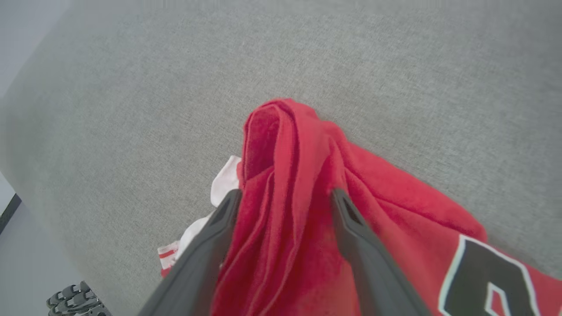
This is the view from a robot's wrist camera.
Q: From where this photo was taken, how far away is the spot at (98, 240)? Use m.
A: That's 0.211 m.
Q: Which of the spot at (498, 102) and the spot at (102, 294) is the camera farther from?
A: The spot at (102, 294) is farther.
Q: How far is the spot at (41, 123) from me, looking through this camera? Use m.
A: Looks like 0.271 m.
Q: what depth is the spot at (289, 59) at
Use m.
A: The depth is 0.195 m.
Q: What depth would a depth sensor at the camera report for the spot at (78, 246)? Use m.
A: 0.218 m, roughly.
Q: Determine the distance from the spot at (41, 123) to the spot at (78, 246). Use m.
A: That's roughly 0.182 m.
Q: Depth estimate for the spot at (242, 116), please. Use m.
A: I'd say 0.189 m.
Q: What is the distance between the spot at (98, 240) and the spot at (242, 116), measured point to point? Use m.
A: Estimated: 0.191 m.
